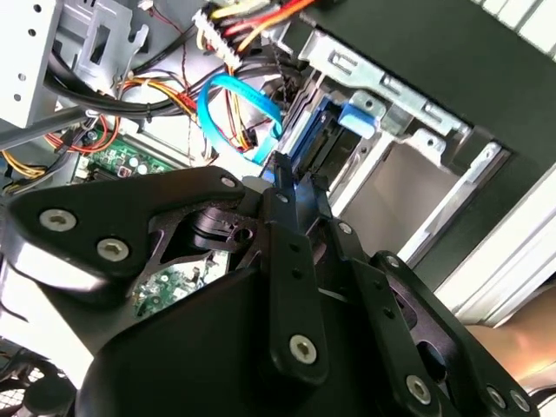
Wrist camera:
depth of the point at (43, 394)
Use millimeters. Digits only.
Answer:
316
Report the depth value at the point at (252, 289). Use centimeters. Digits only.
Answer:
8.2
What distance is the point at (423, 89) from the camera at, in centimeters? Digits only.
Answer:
14.3
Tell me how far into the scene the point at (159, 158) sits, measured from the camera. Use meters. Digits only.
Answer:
0.330
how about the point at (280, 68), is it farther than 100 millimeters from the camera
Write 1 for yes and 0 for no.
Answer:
1
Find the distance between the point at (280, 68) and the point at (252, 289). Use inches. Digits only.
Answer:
7.6
